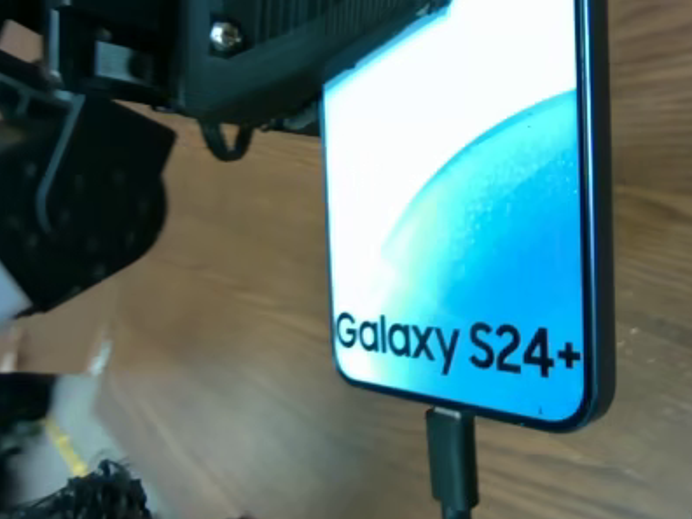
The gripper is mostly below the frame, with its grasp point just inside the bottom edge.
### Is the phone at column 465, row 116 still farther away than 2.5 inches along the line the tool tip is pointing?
no

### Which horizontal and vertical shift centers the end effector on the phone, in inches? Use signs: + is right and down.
+0.2, -2.2

